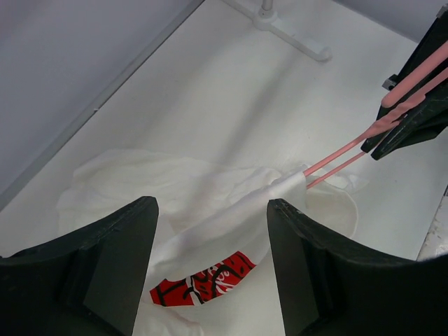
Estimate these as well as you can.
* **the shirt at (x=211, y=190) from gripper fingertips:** 15.5 in
